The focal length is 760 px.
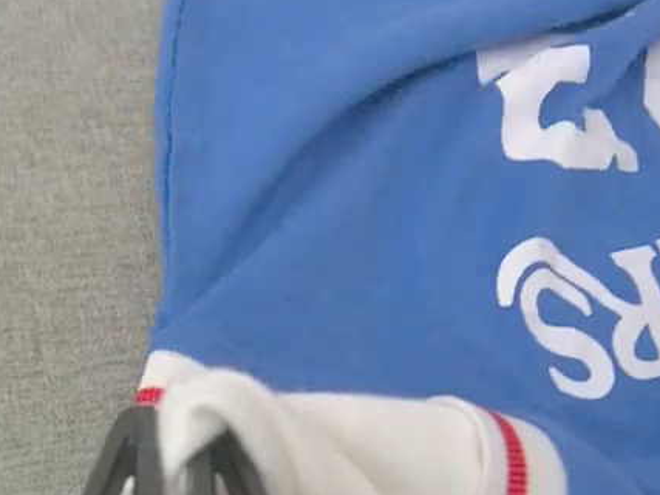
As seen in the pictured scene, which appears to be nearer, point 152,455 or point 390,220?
point 152,455

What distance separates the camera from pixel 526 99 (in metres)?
0.249

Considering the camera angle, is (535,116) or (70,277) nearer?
(70,277)

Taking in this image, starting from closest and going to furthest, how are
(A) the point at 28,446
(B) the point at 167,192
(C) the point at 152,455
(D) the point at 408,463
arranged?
(C) the point at 152,455 < (D) the point at 408,463 < (A) the point at 28,446 < (B) the point at 167,192

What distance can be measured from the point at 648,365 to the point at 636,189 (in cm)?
6.1

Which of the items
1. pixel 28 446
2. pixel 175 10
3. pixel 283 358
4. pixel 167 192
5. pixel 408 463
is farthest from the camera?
pixel 175 10

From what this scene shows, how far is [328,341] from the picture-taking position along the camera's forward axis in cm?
17.7

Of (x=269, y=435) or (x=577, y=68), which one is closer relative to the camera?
(x=269, y=435)

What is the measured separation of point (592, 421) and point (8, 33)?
19.4 centimetres

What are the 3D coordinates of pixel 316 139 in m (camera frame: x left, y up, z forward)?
(0.005, 0.029, 0.215)

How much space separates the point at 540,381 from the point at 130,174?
0.116 meters

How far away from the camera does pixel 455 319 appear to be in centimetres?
19.3

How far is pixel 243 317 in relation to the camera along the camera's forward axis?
0.172 meters

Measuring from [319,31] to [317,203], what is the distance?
7.4cm

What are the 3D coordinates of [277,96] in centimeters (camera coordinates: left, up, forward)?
(1.6, 4.2, 22.3)

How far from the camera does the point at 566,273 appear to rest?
214 millimetres

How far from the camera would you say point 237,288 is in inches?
6.93

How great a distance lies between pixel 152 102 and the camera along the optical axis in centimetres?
22.2

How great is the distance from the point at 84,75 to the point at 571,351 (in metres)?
0.154

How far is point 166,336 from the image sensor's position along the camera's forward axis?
6.41 inches

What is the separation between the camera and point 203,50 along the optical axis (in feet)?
0.770

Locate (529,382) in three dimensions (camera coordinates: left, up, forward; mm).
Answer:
(-47, -33, 188)

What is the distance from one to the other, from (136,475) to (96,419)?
0.078 m
